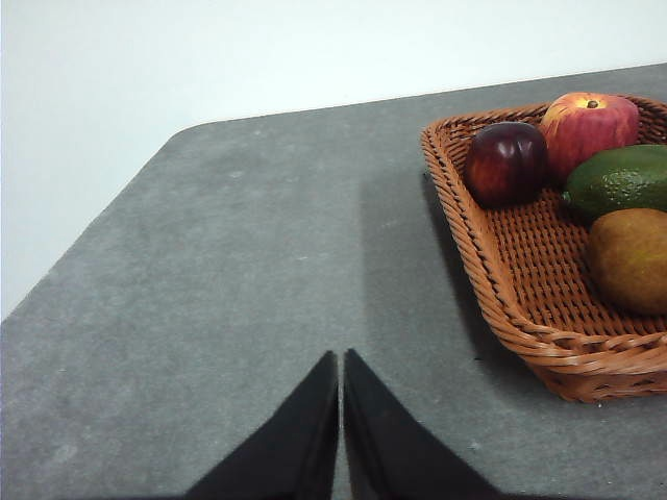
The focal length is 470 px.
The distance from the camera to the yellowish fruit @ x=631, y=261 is 0.240 metres.
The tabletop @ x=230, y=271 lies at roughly 0.370 metres from the camera.
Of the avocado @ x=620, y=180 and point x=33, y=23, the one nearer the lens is the avocado @ x=620, y=180.
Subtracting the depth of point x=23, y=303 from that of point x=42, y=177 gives 0.381 metres.
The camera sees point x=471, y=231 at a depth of 0.272 metres.
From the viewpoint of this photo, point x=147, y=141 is 0.724 metres away.
